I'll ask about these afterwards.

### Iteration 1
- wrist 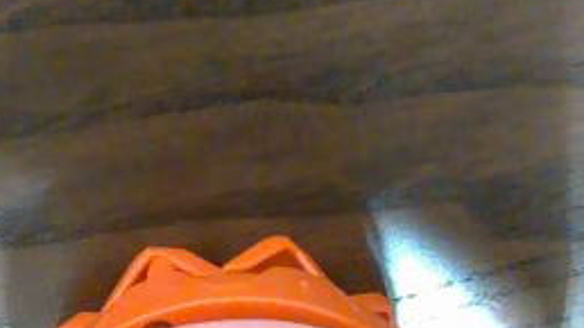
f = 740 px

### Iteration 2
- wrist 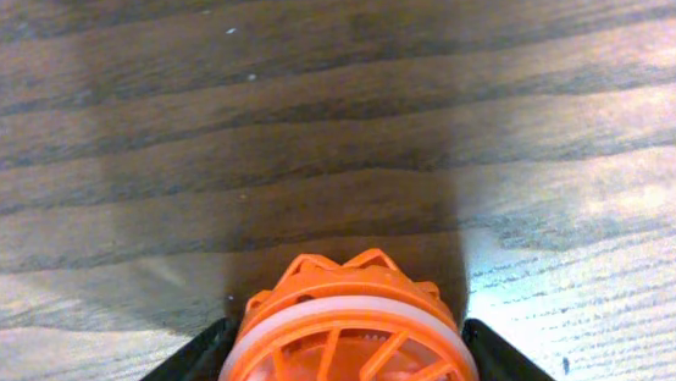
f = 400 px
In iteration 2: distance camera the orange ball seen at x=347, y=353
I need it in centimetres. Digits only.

7

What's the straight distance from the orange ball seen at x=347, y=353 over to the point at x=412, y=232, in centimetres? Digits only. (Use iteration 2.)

3


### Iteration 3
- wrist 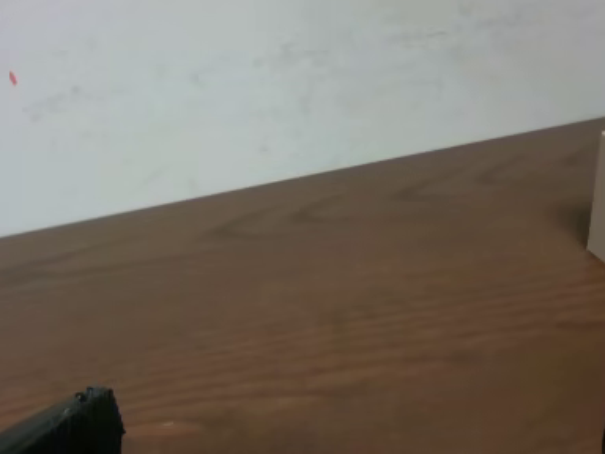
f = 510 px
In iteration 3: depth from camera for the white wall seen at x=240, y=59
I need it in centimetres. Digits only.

55

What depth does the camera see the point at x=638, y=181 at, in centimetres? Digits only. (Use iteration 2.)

9

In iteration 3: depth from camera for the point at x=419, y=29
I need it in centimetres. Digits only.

56

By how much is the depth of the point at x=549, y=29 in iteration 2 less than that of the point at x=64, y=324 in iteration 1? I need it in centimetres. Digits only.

2

